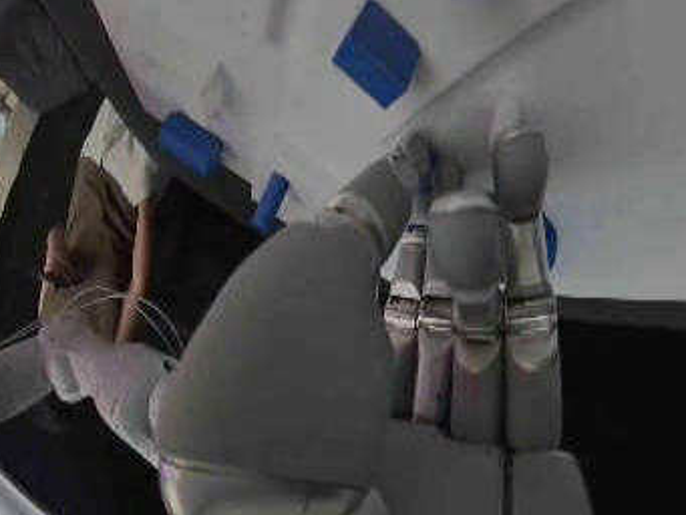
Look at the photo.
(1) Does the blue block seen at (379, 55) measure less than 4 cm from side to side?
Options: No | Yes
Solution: Yes
